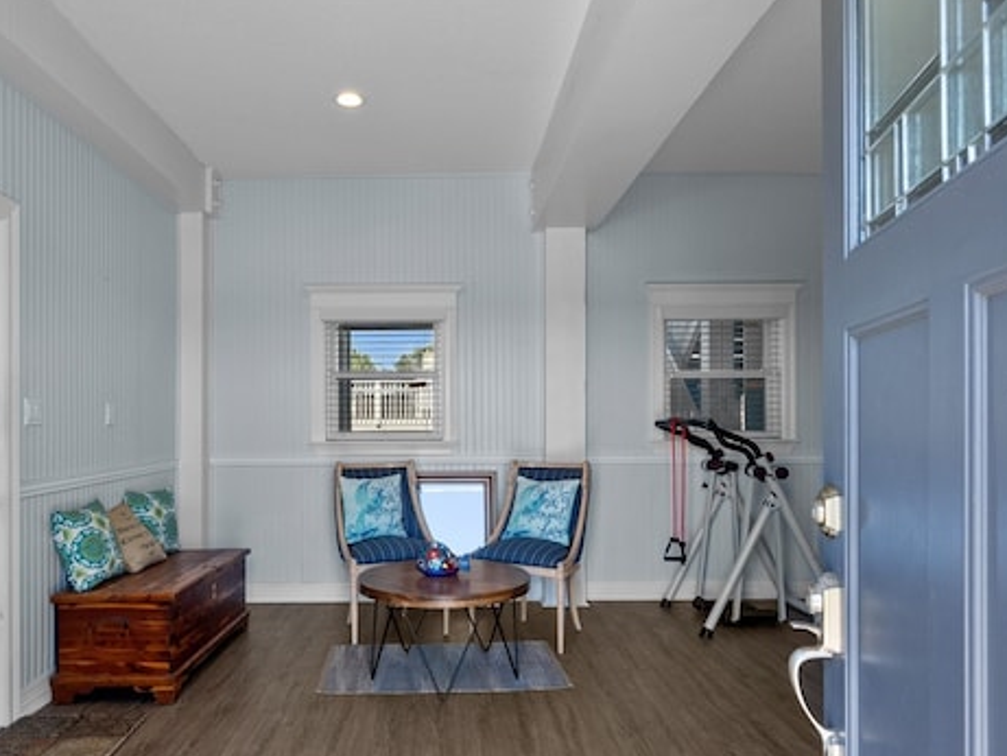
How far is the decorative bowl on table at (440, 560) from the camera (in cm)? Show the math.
Opposite edges: (416, 561), (458, 561)
Physical size: about 20.6 cm
Size in the image = 458 - 416 = 42 px
Focal length: about 740 px
Depth = focal length * physical size / size in the image = 740 * 20.6 / 42 = 363.0 cm
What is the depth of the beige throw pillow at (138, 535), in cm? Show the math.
Opposite edges: (118, 502), (148, 567)
Physical size: about 35.9 cm
Size in the image = sqrt((148 - 118)^2 + (567 - 502)^2) = 72 px
Depth = focal length * physical size / size in the image = 740 * 35.9 / 72 = 369.0 cm
